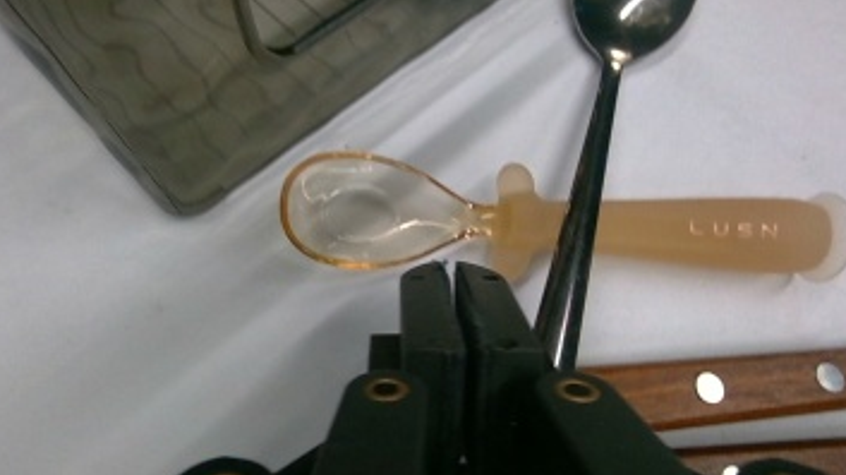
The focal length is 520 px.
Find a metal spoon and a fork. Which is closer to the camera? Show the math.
Metal spoon: at (595, 154), depth ≈ 13.7 cm
Fork: at (732, 387), depth ≈ 11.1 cm
Compare the depths: 11.1 < 13.7
Closer to the camera: fork
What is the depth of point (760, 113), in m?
0.147
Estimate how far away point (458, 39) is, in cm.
15.6
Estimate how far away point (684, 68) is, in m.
0.153
